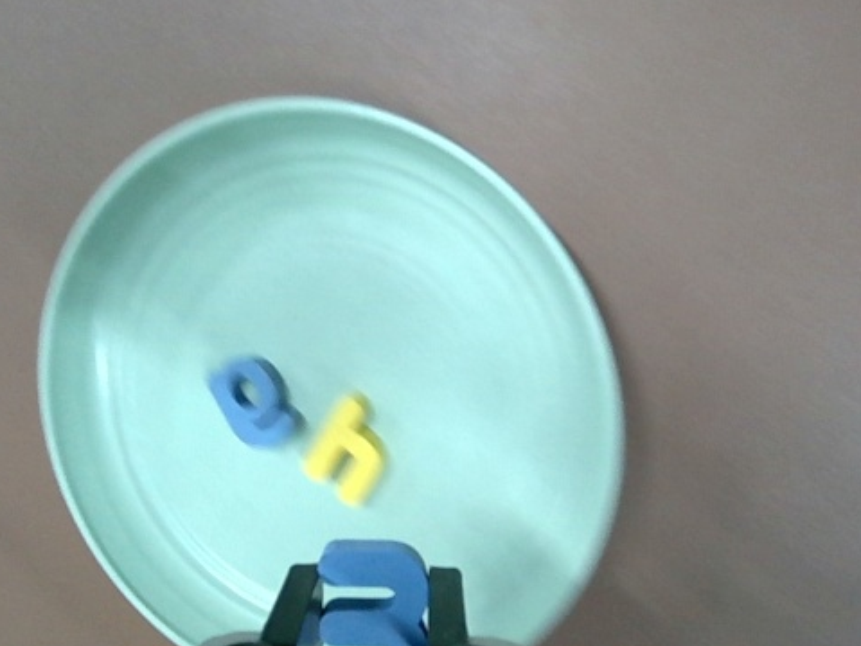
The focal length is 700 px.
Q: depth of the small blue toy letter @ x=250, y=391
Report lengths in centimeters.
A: 24.9 centimeters
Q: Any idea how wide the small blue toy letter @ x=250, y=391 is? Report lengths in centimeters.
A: 2.5 centimeters
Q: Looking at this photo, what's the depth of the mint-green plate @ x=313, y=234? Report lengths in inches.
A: 9.2 inches
